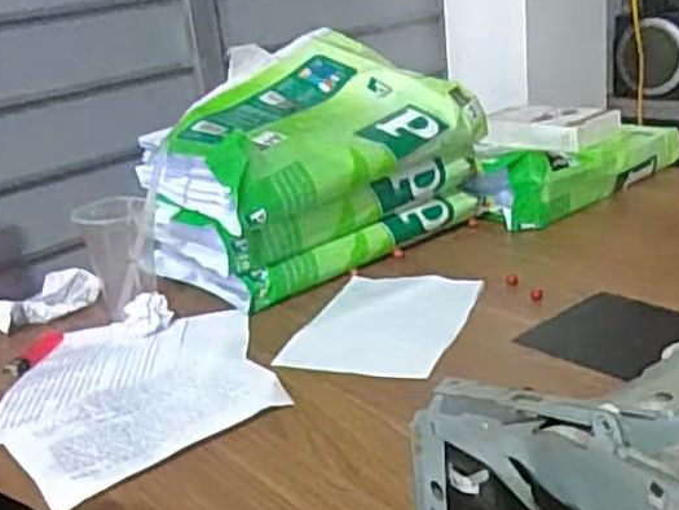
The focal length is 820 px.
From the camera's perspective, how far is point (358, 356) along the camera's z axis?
0.732 meters

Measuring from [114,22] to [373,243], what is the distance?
780 millimetres

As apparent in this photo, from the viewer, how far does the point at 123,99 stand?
57.52 inches

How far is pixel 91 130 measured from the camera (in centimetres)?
144.9

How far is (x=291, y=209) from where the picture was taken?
0.797 meters

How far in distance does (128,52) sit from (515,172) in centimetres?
79.4

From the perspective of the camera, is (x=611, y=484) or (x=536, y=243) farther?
(x=536, y=243)

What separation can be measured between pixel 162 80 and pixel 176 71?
3.0 cm

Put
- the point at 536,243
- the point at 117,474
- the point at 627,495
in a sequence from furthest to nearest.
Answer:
1. the point at 536,243
2. the point at 117,474
3. the point at 627,495

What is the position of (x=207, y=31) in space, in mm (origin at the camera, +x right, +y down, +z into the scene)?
(-246, -414, 1526)

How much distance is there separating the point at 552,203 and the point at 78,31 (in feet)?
2.887

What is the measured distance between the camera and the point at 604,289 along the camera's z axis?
80.6 centimetres

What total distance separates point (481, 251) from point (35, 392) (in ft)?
1.667

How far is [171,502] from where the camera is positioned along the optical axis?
1.852 ft

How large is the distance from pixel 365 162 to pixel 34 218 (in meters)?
0.797

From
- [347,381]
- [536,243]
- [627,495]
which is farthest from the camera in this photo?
[536,243]

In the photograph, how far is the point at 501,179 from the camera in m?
0.990

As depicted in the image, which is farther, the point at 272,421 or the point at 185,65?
the point at 185,65

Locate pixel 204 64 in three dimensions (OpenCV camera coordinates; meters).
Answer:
(-0.247, -0.348, 1.500)

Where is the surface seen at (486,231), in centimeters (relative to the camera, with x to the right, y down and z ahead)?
(17.9, -2.9, 100.6)

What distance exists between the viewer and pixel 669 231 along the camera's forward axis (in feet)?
3.046

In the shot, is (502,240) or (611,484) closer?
(611,484)

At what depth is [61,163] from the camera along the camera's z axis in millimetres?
1442
